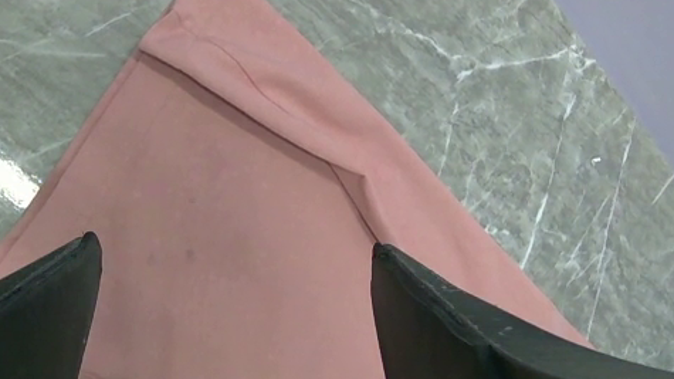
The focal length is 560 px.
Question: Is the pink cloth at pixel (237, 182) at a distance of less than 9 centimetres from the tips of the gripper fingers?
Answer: no

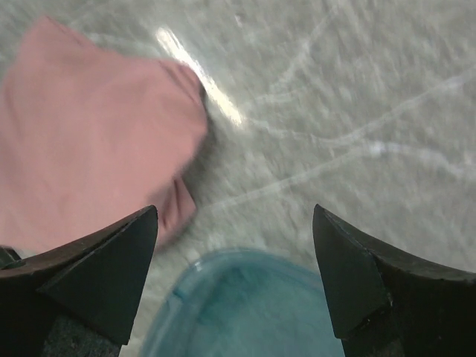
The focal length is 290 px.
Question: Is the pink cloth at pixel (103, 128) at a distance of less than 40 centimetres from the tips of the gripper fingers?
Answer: yes

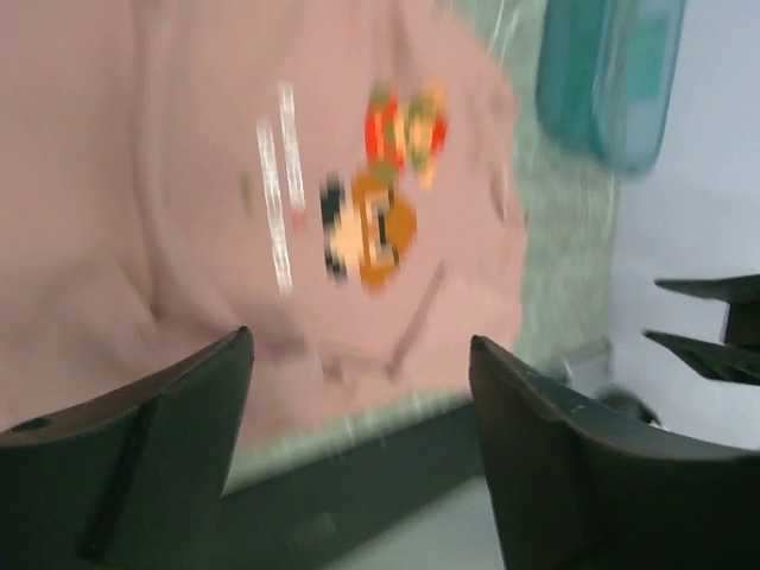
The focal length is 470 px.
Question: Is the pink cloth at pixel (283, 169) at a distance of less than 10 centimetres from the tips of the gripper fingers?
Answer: no

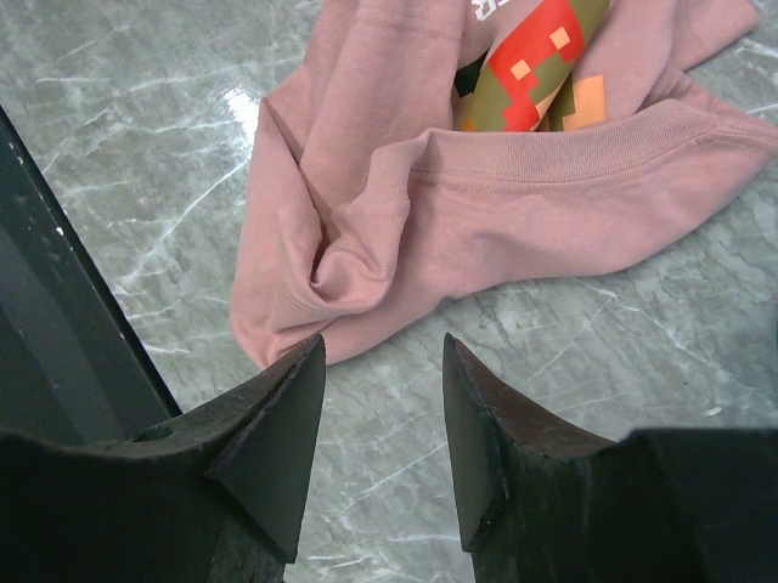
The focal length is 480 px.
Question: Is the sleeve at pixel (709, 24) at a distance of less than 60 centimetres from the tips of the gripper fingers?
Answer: yes

